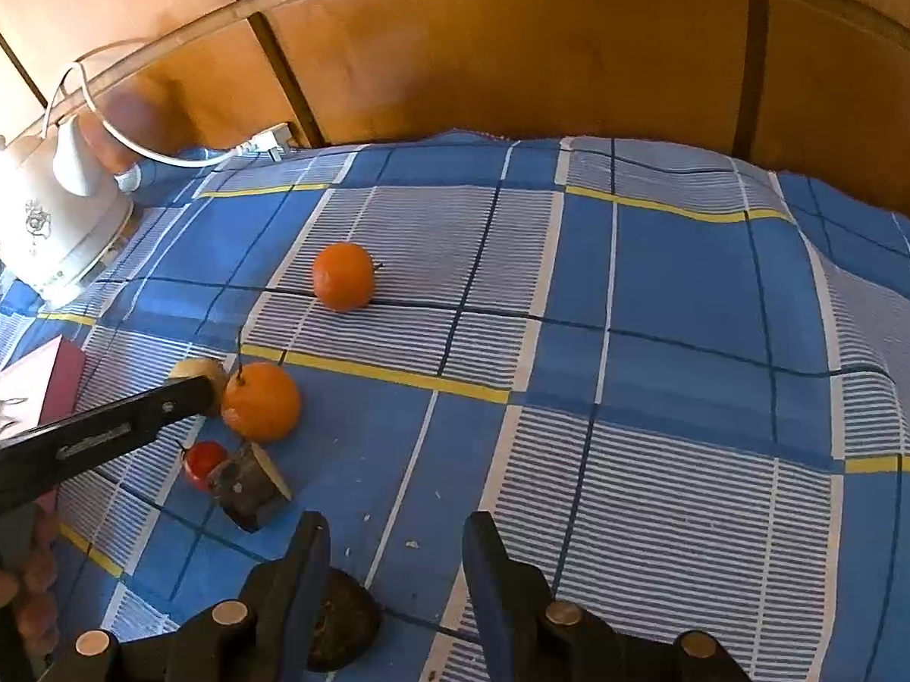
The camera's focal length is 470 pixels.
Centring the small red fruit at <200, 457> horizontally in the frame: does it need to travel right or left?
right

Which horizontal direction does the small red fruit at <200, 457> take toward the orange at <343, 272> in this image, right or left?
right

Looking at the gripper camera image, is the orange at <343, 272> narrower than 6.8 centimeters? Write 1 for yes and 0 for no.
1

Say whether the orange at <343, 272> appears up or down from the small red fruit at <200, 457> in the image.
up

